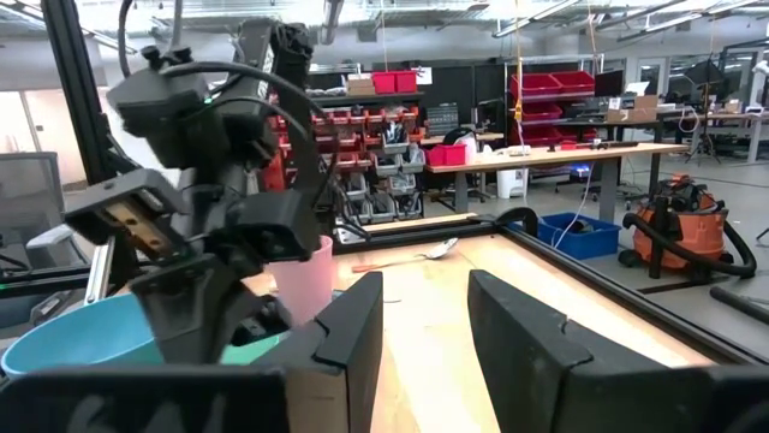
[request] How far forward is the pink cup, measured from the fingertips along where the gripper points? No need to be exact. Tell me briefly.
[reply] Roughly 31 cm.
[request] In this picture, the pink cup is left of the gripper or right? Tell me briefly.
[reply] Left.
